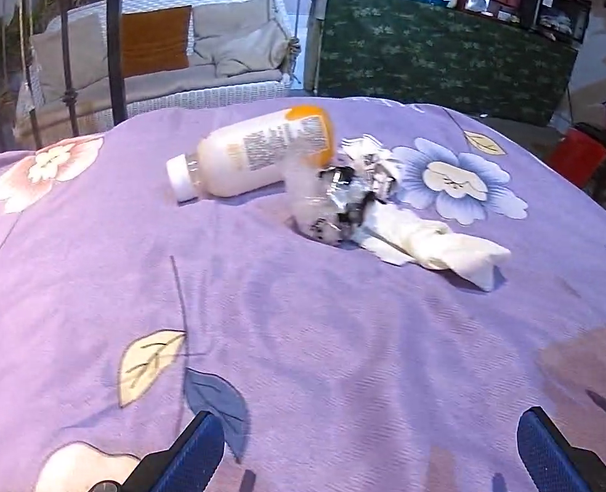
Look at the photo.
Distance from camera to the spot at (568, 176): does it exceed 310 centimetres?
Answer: No
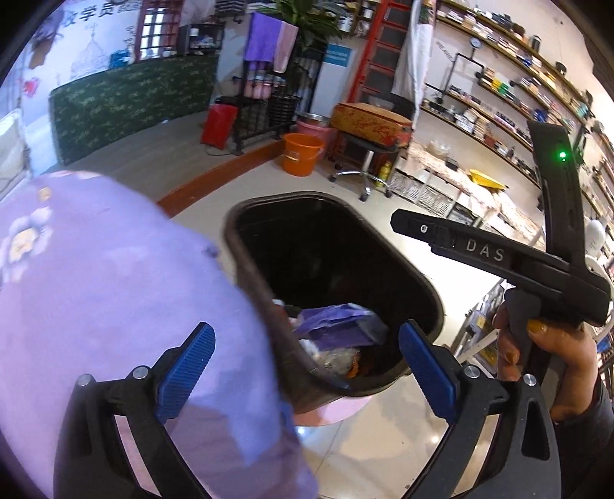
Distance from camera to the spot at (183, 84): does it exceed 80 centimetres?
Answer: Yes
